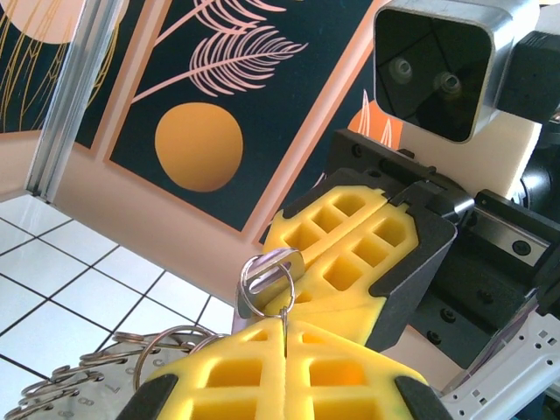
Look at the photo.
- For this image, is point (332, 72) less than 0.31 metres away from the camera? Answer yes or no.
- No.
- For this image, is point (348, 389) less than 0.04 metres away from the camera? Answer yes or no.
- No.
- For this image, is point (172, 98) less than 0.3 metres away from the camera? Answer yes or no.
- No.
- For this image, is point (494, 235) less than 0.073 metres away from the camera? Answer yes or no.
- No.
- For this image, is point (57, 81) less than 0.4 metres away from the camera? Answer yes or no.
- No.
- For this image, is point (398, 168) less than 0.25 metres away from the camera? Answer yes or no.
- Yes.
